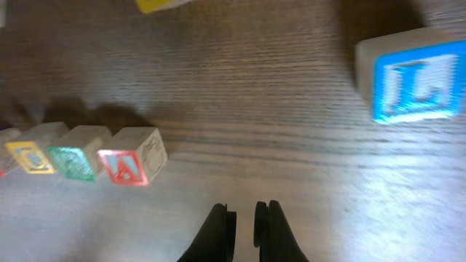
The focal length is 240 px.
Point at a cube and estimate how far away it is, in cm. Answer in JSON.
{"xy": [411, 61], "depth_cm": 8.7}
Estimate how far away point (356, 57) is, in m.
0.118
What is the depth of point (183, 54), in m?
0.139
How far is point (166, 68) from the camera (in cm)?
14.5
